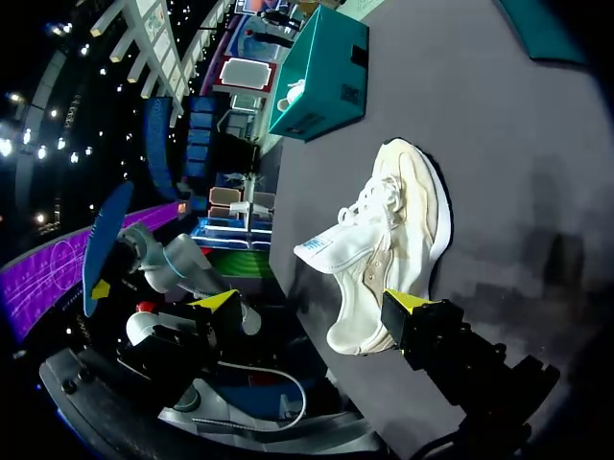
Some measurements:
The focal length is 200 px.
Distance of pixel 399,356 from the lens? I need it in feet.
approx. 0.8 ft
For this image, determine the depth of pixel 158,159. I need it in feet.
approx. 16.5 ft
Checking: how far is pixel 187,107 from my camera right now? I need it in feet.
approx. 17.4 ft
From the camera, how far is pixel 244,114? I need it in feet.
approx. 20.6 ft
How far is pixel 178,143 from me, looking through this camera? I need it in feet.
approx. 18.1 ft
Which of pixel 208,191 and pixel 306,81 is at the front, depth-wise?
pixel 306,81
